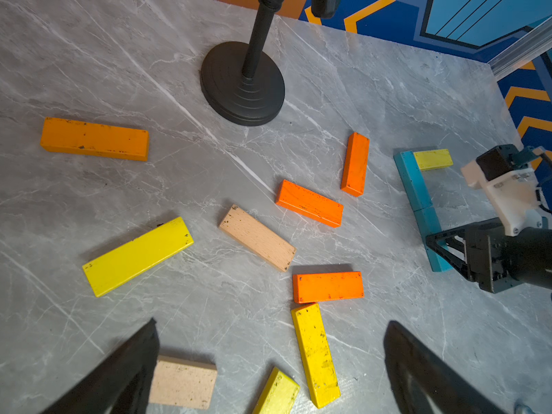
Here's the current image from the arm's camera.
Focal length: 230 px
The distance from the camera to the point at <368, 146> is 35.4cm.
Measured in 3D, the distance from the point at <250, 45> to the point at <54, 125> is 20.8cm.
Between the point at <54, 125> and the point at <133, 115>, the lens is nearest to the point at <54, 125>.
The camera sees the point at <250, 45> at a depth of 25.5cm.
For the point at <504, 401> versus the point at <22, 108>, closer to the camera is the point at <22, 108>.
The Euclidean distance from the point at <22, 108> to the point at <133, 115> measures 9.5cm.
The estimated depth of the point at <164, 266> from the camera is 23.3cm.
The segment joining the point at <164, 266> and the point at <504, 401> has a length of 50.4cm.
